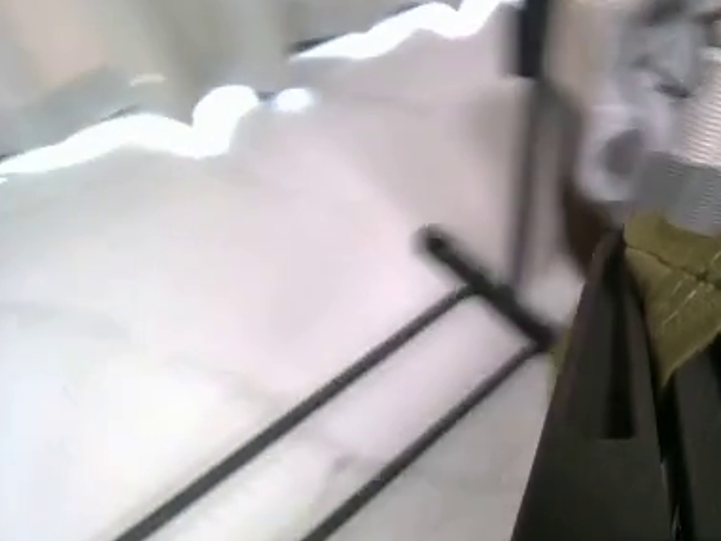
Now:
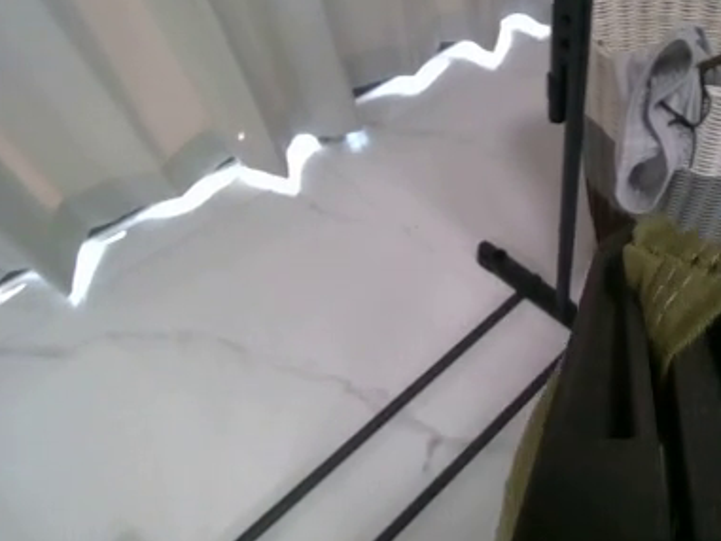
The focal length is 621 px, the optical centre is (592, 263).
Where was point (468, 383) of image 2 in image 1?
[392, 391]
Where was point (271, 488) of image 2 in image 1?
[126, 511]
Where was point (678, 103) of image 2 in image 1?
[669, 63]
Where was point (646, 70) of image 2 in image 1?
[632, 19]
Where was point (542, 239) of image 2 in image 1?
[495, 226]
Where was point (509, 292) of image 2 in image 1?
[453, 285]
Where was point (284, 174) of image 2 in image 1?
[199, 131]
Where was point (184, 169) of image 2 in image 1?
[72, 110]
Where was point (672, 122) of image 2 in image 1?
[660, 87]
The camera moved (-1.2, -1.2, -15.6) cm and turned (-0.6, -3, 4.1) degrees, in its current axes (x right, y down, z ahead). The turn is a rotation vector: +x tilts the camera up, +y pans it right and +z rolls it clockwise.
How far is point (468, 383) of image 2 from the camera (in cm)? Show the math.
Match in image 1: (392, 391)
Lens distortion: small
Without the rotation = (392, 391) rotated by (0.6, 3, -4.1) degrees = (437, 395)
Disparity in x = 437 - 468 = -31 px
Pixels from centre = 437 - 592 = -155 px
Depth = (focal length * move right - pixels from centre * move ahead) / disparity = (621 * (-1.2) - (-155) * (-15.6)) / (-31) = (-745.2 - 2418) / (-31) = -3163.2 / (-31) = 102.0 cm
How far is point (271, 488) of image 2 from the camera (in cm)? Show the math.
Match in image 1: (126, 511)
Lens distortion: too large to triangulate
Estimated depth: about 88.5 cm
